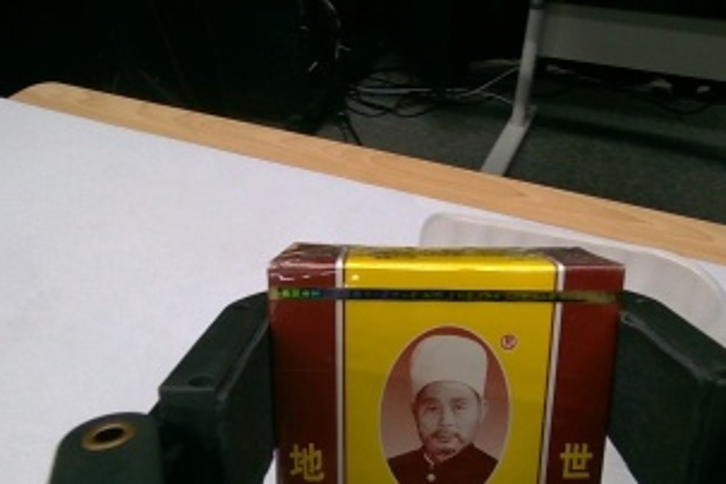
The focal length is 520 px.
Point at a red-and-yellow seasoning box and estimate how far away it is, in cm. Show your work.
Location: (442, 346)
Edge pixels: (276, 409), (607, 409)
Size in the image = 607 − 276 = 331 px
True size ≈ 5.6 cm
Depth = focal length × true size ÷ size in the image = 520 × 5.6 ÷ 331 = 8.8 cm
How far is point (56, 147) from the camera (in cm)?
43.7
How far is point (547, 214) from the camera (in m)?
0.41
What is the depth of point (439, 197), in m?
0.42
